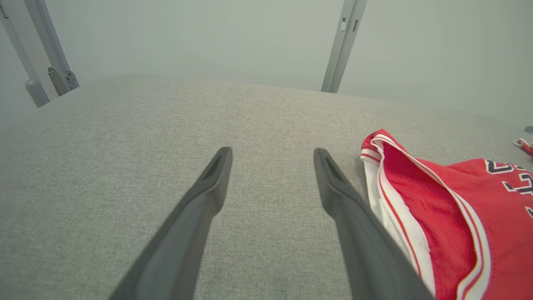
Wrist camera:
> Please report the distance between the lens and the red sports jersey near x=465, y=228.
7.3 in.
